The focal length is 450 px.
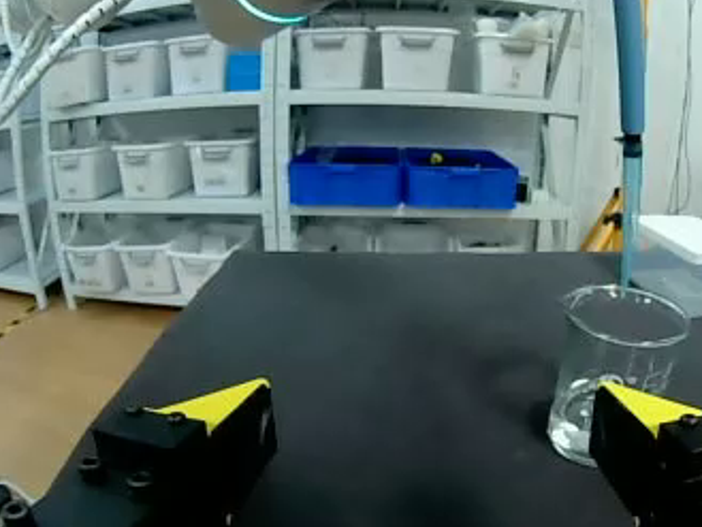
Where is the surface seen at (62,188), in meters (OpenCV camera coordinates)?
(-1.371, -0.309, 1.780)

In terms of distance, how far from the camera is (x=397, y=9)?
1781 millimetres

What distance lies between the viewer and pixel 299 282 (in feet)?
1.459

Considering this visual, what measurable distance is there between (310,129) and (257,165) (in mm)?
447

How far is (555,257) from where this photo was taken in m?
0.484

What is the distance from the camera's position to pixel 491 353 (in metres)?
0.313

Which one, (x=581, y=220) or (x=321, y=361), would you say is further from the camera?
(x=581, y=220)

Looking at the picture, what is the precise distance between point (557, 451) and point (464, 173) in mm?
1410

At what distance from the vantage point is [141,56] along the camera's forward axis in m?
1.571

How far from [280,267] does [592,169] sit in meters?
2.046

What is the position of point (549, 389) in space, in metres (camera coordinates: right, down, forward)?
(0.125, 0.084, 0.263)

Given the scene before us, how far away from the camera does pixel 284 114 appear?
1.576 metres

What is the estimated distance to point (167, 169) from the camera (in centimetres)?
172.9

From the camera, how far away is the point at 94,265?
187.7 cm

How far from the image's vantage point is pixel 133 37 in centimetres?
193.6

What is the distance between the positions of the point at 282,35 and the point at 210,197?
27.72 inches

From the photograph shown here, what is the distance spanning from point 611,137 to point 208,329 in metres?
2.235

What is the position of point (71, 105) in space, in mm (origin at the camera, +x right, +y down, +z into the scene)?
(-1259, -638, 1609)

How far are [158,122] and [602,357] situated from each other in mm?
2367

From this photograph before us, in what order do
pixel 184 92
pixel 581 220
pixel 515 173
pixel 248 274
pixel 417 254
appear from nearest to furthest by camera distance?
pixel 248 274, pixel 417 254, pixel 515 173, pixel 184 92, pixel 581 220

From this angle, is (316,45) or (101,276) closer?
(316,45)

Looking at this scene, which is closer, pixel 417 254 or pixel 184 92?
pixel 417 254

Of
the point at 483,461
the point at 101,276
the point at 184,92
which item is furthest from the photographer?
the point at 101,276
